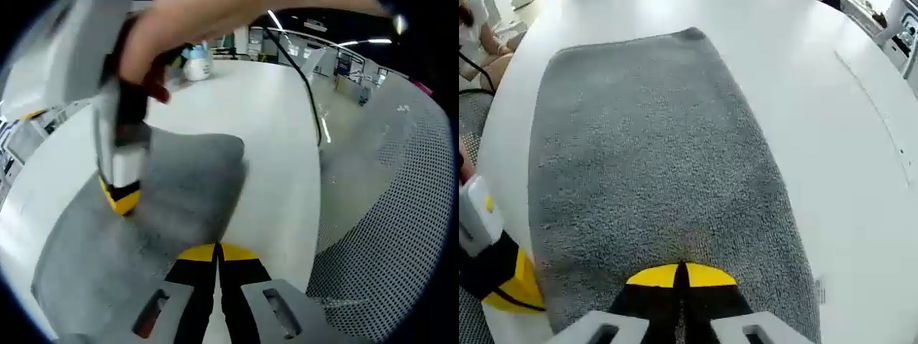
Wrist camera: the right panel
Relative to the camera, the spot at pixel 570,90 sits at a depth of 0.156 meters.
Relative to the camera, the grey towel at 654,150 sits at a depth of 0.138 meters.
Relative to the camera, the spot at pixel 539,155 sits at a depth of 0.129 meters.
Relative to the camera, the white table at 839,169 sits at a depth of 0.168 meters.
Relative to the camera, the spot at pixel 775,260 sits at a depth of 0.117 meters.
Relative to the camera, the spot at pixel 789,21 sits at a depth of 0.295 meters.
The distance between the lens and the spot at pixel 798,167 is 0.162 meters.
